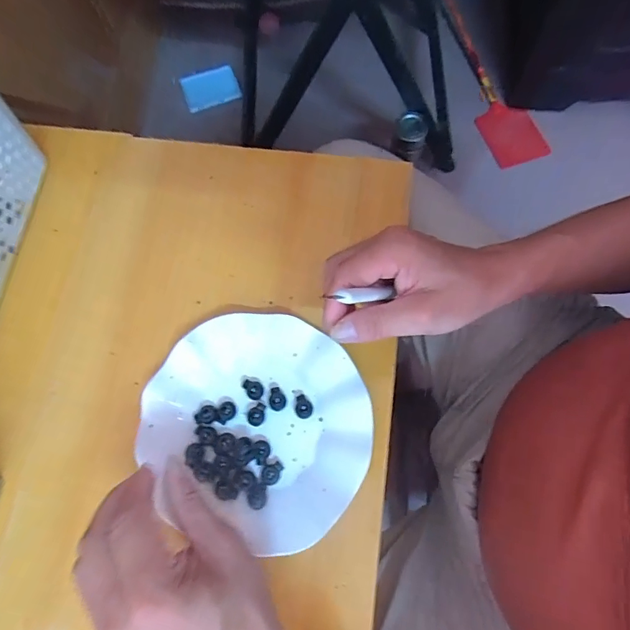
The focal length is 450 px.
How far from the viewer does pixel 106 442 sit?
386 millimetres

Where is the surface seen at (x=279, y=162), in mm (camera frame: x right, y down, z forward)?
(-34, -148, 440)

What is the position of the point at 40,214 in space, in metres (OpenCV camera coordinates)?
(-0.271, -0.099, 0.446)

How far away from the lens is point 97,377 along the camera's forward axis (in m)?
0.405

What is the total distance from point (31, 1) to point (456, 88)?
0.881 meters

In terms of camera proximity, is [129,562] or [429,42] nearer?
[129,562]

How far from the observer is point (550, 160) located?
1.117 meters

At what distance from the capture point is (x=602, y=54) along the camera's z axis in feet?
3.077

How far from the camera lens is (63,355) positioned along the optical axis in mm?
412

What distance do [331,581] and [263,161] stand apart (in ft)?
1.267

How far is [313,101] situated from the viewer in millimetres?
1028

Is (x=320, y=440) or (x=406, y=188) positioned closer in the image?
(x=320, y=440)

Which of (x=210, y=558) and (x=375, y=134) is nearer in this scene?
(x=210, y=558)

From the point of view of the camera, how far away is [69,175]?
46.0cm

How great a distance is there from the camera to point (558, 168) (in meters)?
1.134

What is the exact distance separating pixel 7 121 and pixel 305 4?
0.977m

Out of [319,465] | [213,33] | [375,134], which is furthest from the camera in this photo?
[213,33]

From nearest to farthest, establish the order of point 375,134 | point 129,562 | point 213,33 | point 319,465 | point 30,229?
point 129,562 → point 319,465 → point 30,229 → point 375,134 → point 213,33

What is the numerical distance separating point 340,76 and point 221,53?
1.119 feet

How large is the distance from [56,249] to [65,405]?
0.492ft

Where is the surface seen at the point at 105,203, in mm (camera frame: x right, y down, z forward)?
(-211, -112, 453)

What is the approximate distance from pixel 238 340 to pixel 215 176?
0.173 m

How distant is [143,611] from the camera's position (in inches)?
8.30
